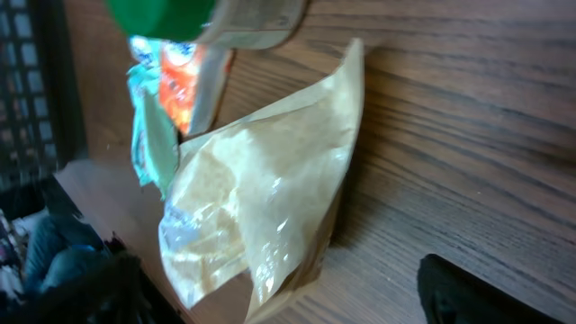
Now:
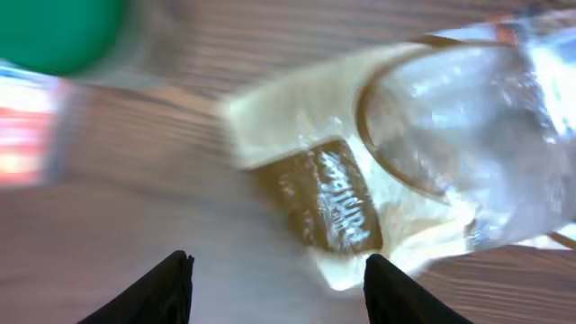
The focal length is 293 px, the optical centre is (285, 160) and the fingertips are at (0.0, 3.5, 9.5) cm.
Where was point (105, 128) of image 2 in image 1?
[238, 85]
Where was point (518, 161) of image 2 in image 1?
out of view
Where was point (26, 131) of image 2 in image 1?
[182, 89]
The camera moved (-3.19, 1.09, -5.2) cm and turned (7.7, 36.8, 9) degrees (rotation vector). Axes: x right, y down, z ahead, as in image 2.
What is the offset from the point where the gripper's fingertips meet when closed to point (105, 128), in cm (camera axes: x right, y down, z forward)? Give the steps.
Match in image 1: (238, 85)
Lens distortion: small
Corrected for the turn = (238, 85) rotated by (-7.7, -36.8, -9) degrees = (-26, 135)
Parallax in x = -26 - 105 = -131 px
Pixels from centre = -26 - 285 = -311 px
Depth = (focal length * move right - pixels from centre * move ahead) / parallax = (293 * (-3.19) - (-311) * (-5.2)) / (-131) = (-934.67 - 1617.2) / (-131) = -2551.87 / (-131) = 19.5 cm
Right of the camera = (x - centre x) * depth / focal length = (105 - 285) * 19.5 / 293 = -12.0 cm
Down from the camera = (y - centre y) * depth / focal length = (128 - 160) * 19.5 / 293 = -2.1 cm
Offset = (right, down, depth) - fingertips = (-12.0, -2.1, 19.5) - (0.0, 3.5, 9.5) = (-12.0, -5.6, 10.0) cm
If I closed now, would that point be between the fingertips? no
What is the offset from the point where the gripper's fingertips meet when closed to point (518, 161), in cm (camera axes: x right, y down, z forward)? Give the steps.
Match in image 1: out of view, so can't triangulate
Estimated depth ≈ 19.1 cm
Right of the camera ≈ 15.4 cm
Down from the camera ≈ 0.0 cm
Offset = (right, down, depth) - fingertips = (15.4, 0.0, 19.1) - (0.0, 3.5, 9.5) = (15.4, -3.5, 9.6) cm
If I closed now, would that point be between the fingertips? no
